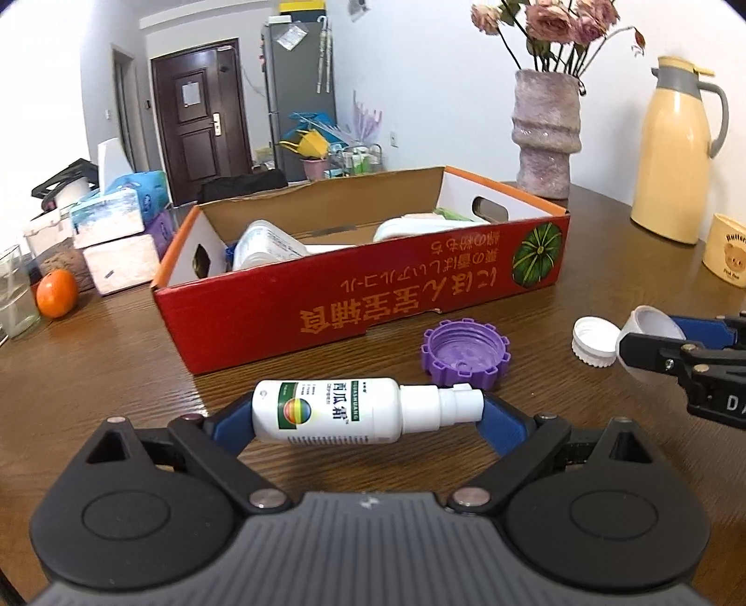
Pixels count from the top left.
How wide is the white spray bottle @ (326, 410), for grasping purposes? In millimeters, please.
About 27 mm
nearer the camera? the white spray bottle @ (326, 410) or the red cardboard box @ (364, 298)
The white spray bottle
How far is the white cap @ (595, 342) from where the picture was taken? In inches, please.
About 8 in
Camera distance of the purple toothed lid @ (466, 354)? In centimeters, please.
About 21 cm
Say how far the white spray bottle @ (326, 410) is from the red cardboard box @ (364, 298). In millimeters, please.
About 115 mm
